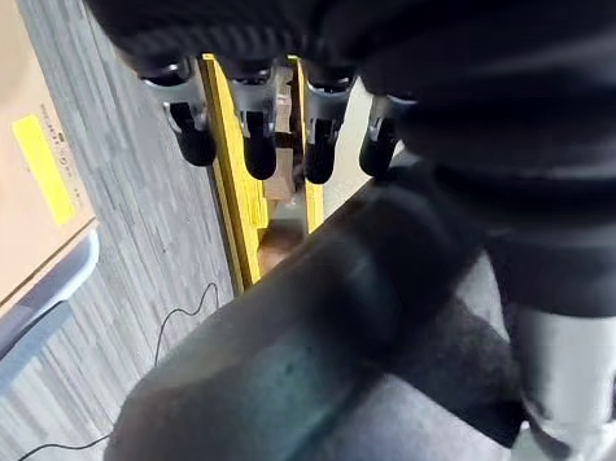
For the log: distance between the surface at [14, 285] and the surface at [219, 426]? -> 351 millimetres
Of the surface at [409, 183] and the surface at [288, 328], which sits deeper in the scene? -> The surface at [409, 183]
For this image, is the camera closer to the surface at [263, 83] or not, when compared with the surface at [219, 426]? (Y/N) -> N
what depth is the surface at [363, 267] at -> 117 millimetres
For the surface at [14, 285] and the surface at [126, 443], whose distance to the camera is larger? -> The surface at [14, 285]
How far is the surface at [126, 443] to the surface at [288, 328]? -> 55 millimetres
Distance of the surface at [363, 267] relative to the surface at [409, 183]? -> 38 millimetres
